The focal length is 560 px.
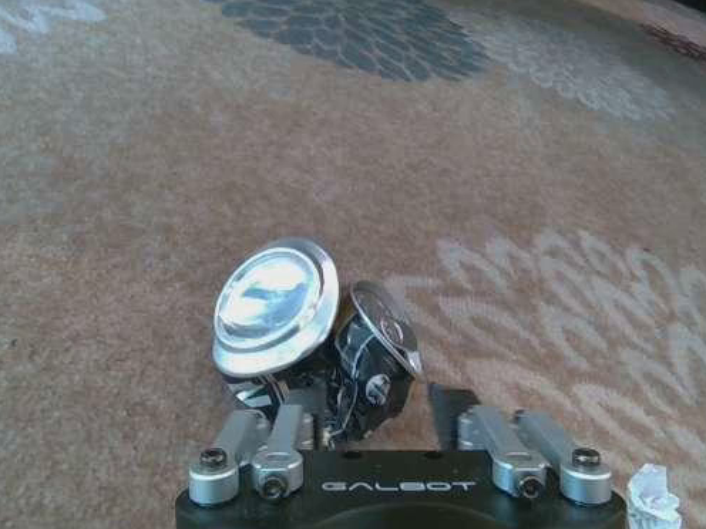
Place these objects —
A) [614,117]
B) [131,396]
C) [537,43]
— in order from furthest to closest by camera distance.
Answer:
[537,43]
[614,117]
[131,396]

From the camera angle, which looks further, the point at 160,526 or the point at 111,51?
the point at 111,51

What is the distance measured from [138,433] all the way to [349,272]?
14.7 centimetres

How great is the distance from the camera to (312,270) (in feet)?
0.698

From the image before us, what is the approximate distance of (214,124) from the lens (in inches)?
15.33

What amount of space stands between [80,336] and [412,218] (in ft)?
0.727

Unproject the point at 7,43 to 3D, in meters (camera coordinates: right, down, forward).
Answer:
(-0.239, -0.153, 0.384)

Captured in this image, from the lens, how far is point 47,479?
191mm

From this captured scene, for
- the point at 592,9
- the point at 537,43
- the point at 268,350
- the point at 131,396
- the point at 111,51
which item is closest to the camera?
the point at 268,350

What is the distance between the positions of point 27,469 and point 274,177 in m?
0.226

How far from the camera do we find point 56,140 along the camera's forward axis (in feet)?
1.066

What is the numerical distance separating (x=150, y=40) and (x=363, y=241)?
10.29 inches

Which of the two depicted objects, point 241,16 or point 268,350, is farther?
point 241,16

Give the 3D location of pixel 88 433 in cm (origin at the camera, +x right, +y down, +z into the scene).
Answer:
(-9.9, 6.4, 20.7)

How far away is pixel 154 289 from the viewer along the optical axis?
26.6cm

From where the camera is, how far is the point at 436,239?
1.213 ft

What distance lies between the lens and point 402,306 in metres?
0.314

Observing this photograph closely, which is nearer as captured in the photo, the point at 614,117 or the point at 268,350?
the point at 268,350

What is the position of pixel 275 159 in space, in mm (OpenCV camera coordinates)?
(-53, -71, 380)

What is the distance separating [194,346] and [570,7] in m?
1.098

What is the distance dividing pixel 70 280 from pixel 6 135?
12.0cm

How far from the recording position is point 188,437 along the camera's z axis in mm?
218

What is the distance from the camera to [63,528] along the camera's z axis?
0.595 feet
